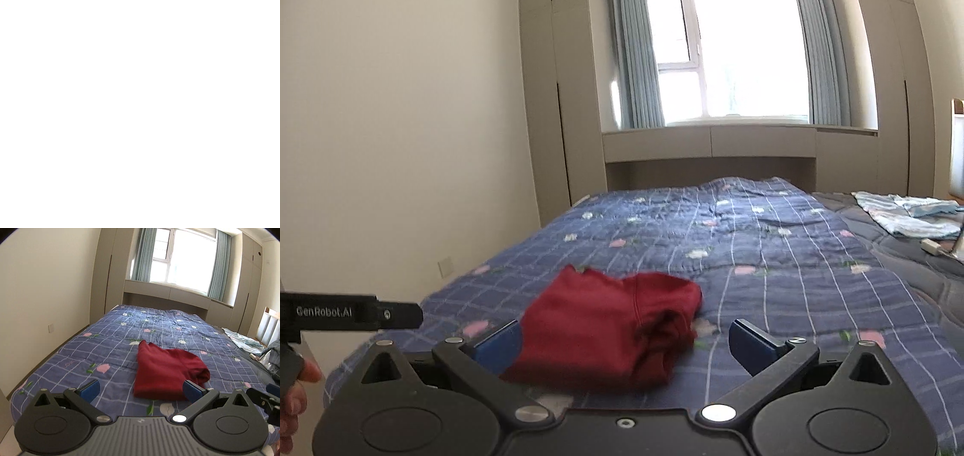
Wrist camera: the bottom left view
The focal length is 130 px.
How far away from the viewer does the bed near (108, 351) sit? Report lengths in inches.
20.1 inches

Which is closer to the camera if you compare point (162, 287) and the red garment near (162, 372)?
the red garment near (162, 372)

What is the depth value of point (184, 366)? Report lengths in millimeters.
428 millimeters

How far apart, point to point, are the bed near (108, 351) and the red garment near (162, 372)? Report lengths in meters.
0.249 meters

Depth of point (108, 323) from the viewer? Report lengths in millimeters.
790 millimeters

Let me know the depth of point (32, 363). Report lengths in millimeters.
917 millimeters

